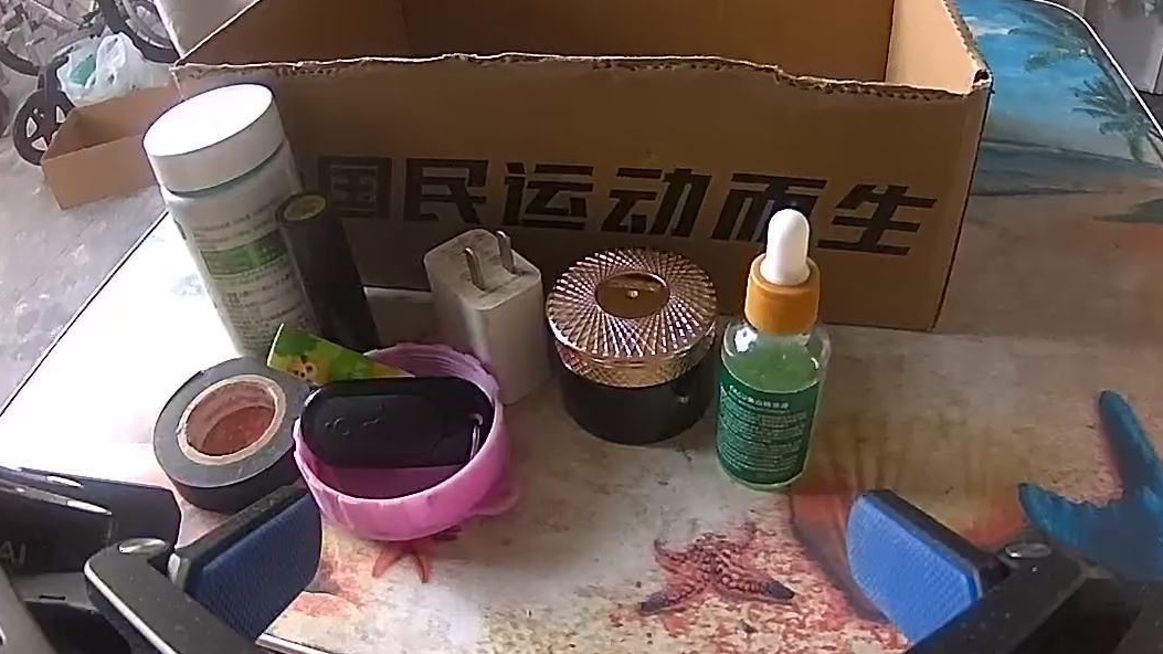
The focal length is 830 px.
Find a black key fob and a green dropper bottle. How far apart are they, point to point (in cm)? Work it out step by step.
Black key fob: pixel (390, 423), depth ≈ 27.4 cm
Green dropper bottle: pixel (776, 349), depth ≈ 23.4 cm
Offset in the image plane ≈ 12.4 cm
Depth offset = 27.4 − 23.4 = 4.0 cm
Distance = √(offset in the image plane² + depth offset²) = √(12.4² + 4.0²) = 13.0 cm
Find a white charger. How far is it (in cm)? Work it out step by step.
Location: (488, 294)
Edges: (474, 228), (509, 402)
Apparent size = √((509 − 474)² + (402 − 228)²) = 177 px
Real size ≈ 6.5 cm
Distance from the camera = focal length × real size ÷ apparent size = 830 × 6.5 ÷ 177 = 30.5 cm
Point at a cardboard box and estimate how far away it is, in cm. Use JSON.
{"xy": [580, 80], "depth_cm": 27.0}
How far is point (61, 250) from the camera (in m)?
1.282
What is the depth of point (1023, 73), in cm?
48.7
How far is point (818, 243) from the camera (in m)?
0.297
